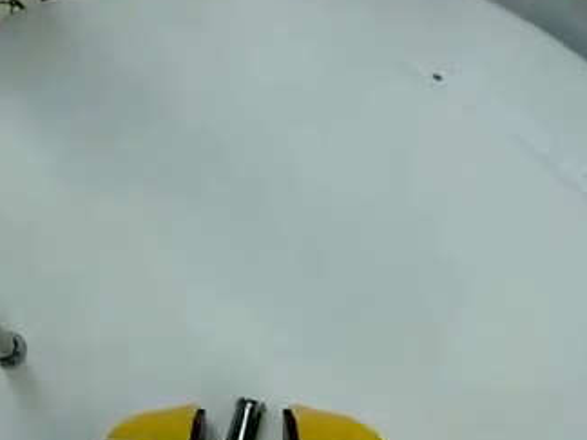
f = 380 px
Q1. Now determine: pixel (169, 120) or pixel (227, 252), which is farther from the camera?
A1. pixel (169, 120)

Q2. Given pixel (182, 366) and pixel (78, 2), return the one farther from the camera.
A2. pixel (78, 2)

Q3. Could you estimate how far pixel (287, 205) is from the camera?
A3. 19.7 cm

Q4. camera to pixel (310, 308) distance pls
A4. 15.9 cm

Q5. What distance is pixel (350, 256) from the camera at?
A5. 18.1 cm

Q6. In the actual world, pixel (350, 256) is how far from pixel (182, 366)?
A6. 9.2 cm

